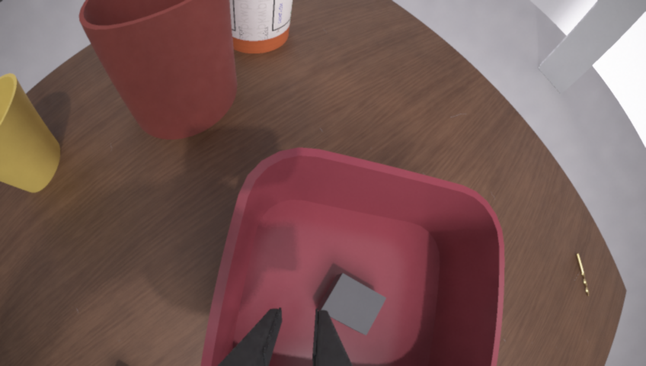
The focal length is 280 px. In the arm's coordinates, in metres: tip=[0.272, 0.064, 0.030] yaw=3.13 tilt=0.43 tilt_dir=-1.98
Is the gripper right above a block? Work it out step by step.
Block: at (352, 303)
Spot straight below the gripper: (291, 307)
Offset right in the image ≈ 0.032 m
Offset up in the image ≈ 0.002 m
Image right, in the arm's axes = (cos(yaw), sin(yaw)) = (cos(3.13), sin(3.13)) = (-1.000, 0.012)
Image up, in the arm's axes = (-sin(yaw), cos(yaw)) = (-0.012, -1.000)
Move = offset right × image right + offset up × image up = 0.032 × (-1.000, 0.012) + 0.002 × (-0.012, -1.000) = (-0.032, -0.002) m
Target = tip + move = (0.272, 0.064) + (-0.032, -0.002) = (0.240, 0.062) m
Distance to move = √((-0.032)² + (-0.002)²) = 0.032 m
Lined up (within 0.02 m)? 0.032 ≥ 0.02, so no
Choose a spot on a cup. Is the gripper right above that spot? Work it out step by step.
Cup: at (27, 140)
Spot straight below the gripper: (291, 307)
Offset right in the image ≈ -0.192 m
Offset up in the image ≈ 0.077 m
Image right, in the arm's axes = (cos(yaw), sin(yaw)) = (cos(3.13), sin(3.13)) = (-1.000, 0.012)
Image up, in the arm's axes = (-sin(yaw), cos(yaw)) = (-0.012, -1.000)
Move = offset right × image right + offset up × image up = -0.192 × (-1.000, 0.012) + 0.077 × (-0.012, -1.000) = (0.191, -0.079) m
Target = tip + move = (0.272, 0.064) + (0.191, -0.079) = (0.463, -0.015) m
Distance to move = √(0.191² + (-0.079)²) = 0.207 m
Lined up (within 0.02 m)? 0.207 ≥ 0.02, so no
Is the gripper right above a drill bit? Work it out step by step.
Drill bit: at (582, 273)
Spot straight below the gripper: (291, 307)
Offset right in the image ≈ 0.301 m
Offset up in the image ≈ -0.006 m (as if seen from straight overhead; perspective puts the point's pixel above the landing spot)
Image right, in the arm's axes = (cos(yaw), sin(yaw)) = (cos(3.13), sin(3.13)) = (-1.000, 0.012)
Image up, in the arm's axes = (-sin(yaw), cos(yaw)) = (-0.012, -1.000)
Move = offset right × image right + offset up × image up = 0.301 × (-1.000, 0.012) + (-0.006) × (-0.012, -1.000) = (-0.301, 0.010) m
Target = tip + move = (0.272, 0.064) + (-0.301, 0.010) = (-0.029, 0.074) m
Distance to move = √((-0.301)² + 0.010²) = 0.301 m
Lined up (within 0.02 m)? 0.301 ≥ 0.02, so no
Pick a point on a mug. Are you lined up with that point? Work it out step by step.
Mug: at (166, 60)
Spot straight below the gripper: (291, 307)
Offset right in the image ≈ -0.074 m
Offset up in the image ≈ 0.110 m
Image right, in the arm's axes = (cos(yaw), sin(yaw)) = (cos(3.13), sin(3.13)) = (-1.000, 0.012)
Image up, in the arm's axes = (-sin(yaw), cos(yaw)) = (-0.012, -1.000)
Move = offset right × image right + offset up × image up = -0.074 × (-1.000, 0.012) + 0.110 × (-0.012, -1.000) = (0.073, -0.111) m
Target = tip + move = (0.272, 0.064) + (0.073, -0.111) = (0.345, -0.047) m
Distance to move = √(0.073² + (-0.111)²) = 0.133 m
Lined up (within 0.02 m)? 0.133 ≥ 0.02, so no
